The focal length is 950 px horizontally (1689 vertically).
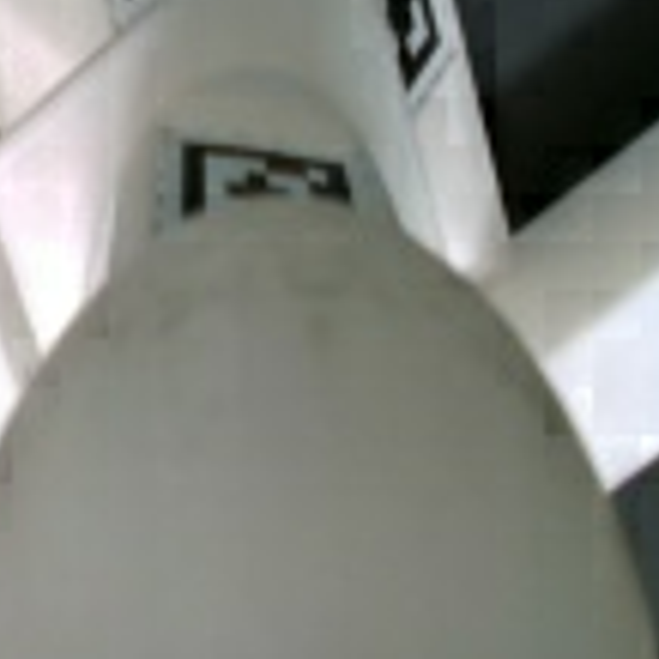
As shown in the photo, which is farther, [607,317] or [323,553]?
[607,317]

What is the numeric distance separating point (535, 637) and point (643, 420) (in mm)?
121

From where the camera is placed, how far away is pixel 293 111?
0.12 m

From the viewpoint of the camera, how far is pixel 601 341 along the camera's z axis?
180mm

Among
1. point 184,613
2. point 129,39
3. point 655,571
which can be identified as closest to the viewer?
point 184,613

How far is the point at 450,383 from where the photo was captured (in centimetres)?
7.3

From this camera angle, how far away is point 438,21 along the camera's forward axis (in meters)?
0.18

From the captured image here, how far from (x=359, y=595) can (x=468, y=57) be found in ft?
0.46

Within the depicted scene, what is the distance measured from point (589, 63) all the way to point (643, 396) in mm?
41

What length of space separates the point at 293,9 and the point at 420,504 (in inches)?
2.55

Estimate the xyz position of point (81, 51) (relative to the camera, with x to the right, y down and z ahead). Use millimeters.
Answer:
(-46, -29, 172)

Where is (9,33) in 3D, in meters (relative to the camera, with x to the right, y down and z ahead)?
(-0.060, -0.031, 0.172)

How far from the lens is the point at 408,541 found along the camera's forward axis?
0.07 meters

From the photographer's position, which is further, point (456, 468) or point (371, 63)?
point (371, 63)

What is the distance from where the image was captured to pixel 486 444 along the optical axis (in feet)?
0.24

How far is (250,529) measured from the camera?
65 millimetres

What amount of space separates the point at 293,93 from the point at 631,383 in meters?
0.09

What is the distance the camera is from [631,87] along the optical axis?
20.3cm

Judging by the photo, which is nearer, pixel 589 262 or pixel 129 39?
pixel 129 39

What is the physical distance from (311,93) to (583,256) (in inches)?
3.31

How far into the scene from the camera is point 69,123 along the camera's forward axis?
128 millimetres

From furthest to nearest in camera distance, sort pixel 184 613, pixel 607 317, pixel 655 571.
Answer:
1. pixel 655 571
2. pixel 607 317
3. pixel 184 613

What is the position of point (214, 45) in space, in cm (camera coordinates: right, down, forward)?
(-1.5, -2.1, 12.5)
